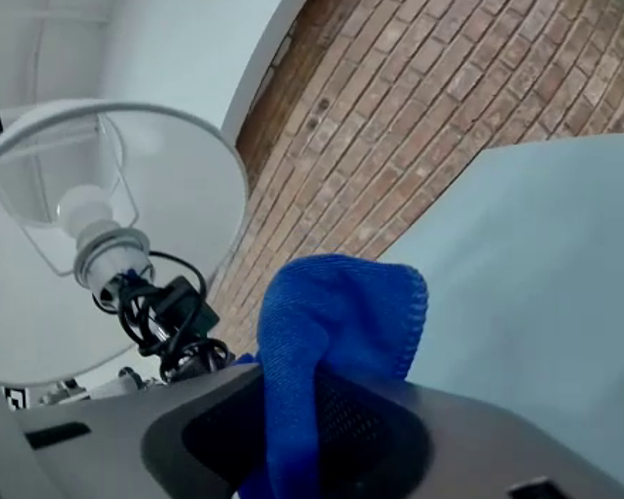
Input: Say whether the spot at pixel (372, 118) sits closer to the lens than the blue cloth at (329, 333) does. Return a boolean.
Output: false
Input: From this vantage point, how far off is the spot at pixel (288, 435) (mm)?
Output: Approximately 85 mm.
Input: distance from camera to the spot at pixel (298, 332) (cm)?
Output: 9.5 cm or so.
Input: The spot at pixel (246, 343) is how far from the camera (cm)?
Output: About 131.6 cm from the camera.
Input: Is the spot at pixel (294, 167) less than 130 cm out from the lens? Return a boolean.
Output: true
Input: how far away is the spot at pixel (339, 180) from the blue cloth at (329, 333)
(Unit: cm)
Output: Roughly 65.1 cm in a straight line.
